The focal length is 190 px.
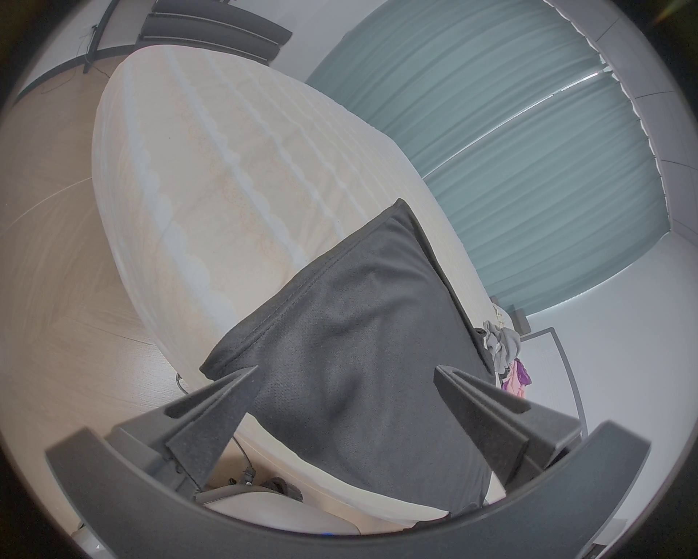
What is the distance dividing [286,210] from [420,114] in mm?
1754

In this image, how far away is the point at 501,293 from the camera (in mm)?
1543

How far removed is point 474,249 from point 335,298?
1782 mm

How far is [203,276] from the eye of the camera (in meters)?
0.103

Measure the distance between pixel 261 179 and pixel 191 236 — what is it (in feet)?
0.296

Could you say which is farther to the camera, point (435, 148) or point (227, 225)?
point (435, 148)

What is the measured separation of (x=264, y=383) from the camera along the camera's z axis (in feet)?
0.319

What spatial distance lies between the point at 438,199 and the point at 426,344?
1.582 m

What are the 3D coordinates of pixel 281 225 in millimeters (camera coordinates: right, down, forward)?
(-59, -48, 157)

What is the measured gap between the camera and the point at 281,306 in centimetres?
12.1

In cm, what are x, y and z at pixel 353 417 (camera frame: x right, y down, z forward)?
(0.4, 10.5, 12.5)

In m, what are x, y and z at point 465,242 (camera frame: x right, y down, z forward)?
(1.044, -0.335, 1.502)

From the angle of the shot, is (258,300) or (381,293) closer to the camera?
(258,300)

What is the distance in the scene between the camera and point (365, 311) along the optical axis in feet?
0.576

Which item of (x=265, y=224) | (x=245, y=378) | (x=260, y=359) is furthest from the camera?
(x=265, y=224)

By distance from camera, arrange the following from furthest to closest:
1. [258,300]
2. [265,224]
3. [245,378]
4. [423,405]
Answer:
[423,405] → [265,224] → [258,300] → [245,378]

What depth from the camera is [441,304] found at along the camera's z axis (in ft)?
1.091

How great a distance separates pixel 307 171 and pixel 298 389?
0.758 ft

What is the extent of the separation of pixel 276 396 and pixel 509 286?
210.0 centimetres

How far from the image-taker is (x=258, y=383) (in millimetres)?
90

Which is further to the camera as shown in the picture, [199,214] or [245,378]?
[199,214]

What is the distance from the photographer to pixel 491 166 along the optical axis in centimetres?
111.9

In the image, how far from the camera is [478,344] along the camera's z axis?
16.39 inches
